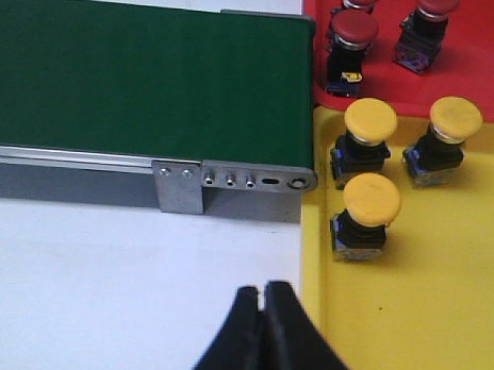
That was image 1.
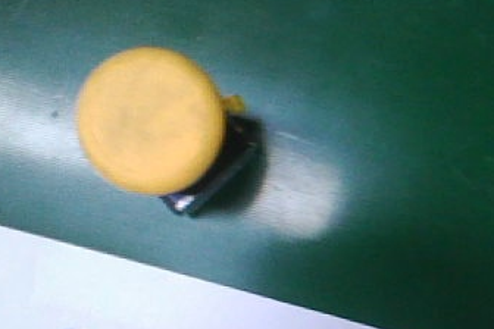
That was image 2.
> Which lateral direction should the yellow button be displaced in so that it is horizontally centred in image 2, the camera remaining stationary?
Right
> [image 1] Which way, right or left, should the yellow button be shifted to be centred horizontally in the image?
Left
